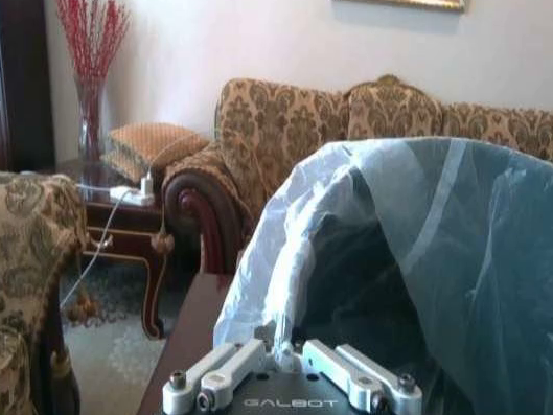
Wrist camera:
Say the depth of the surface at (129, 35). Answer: ~2.097 m
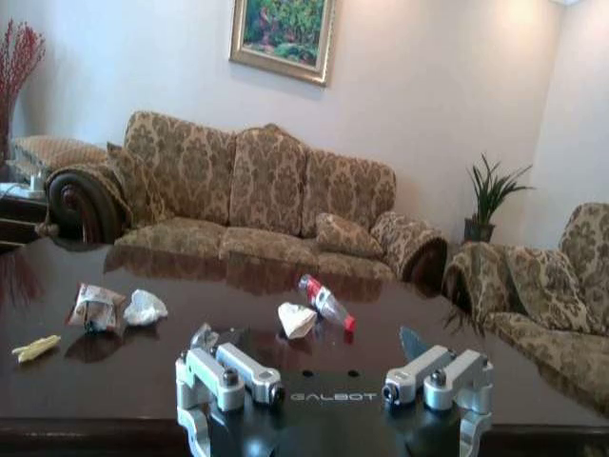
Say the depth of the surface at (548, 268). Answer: ~1.639 m
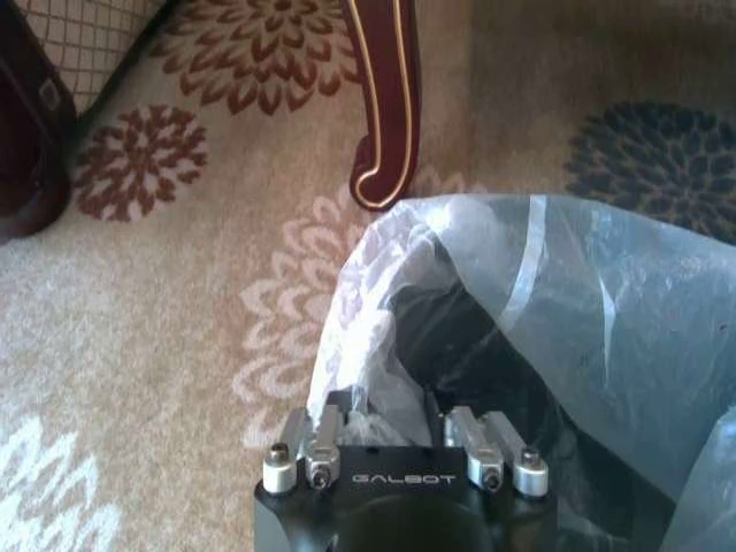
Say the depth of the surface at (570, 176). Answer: ~0.634 m
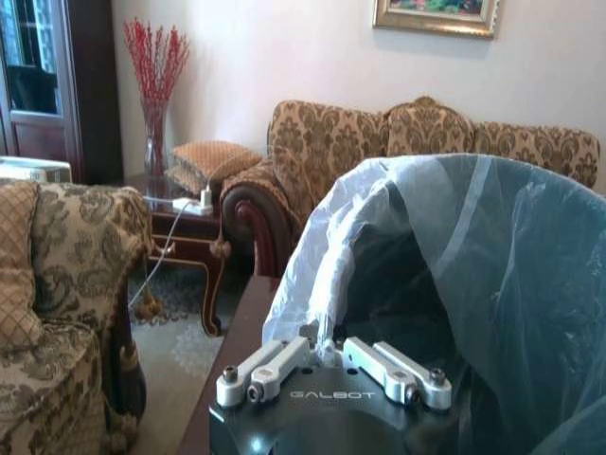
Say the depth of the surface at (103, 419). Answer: ~0.873 m
